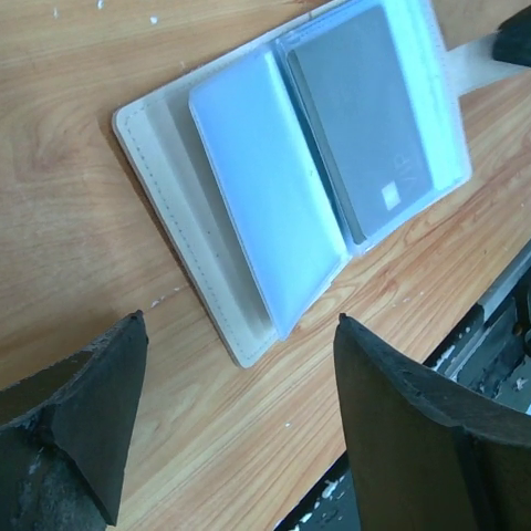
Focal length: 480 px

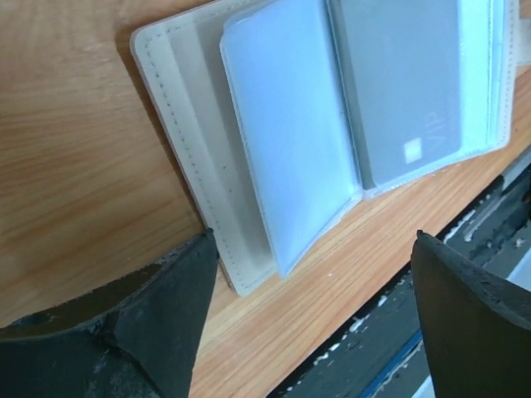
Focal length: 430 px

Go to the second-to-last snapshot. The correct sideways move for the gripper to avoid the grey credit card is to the left.
